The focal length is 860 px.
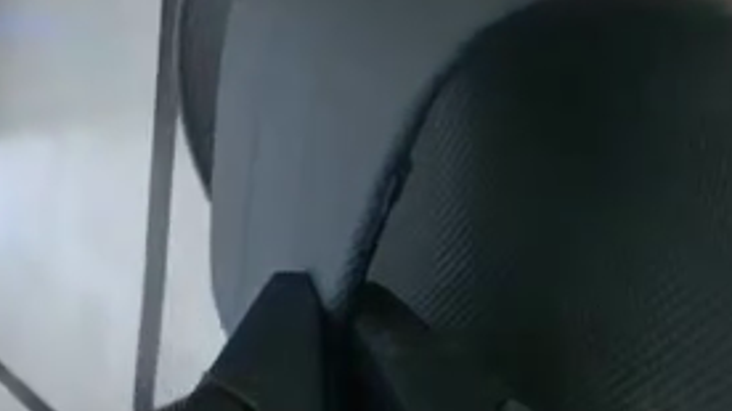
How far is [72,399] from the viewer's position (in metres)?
2.122

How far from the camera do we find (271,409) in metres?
0.071

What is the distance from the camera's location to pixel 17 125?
2.057m

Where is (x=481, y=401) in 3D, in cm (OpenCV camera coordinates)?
(1.0, 1.7, 7.5)

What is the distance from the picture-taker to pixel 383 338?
3.50 inches

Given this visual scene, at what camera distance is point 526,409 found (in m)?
0.074

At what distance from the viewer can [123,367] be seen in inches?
76.91

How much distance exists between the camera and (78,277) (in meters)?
2.010

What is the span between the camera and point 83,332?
2037 millimetres

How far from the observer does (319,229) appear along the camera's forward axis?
0.106 meters
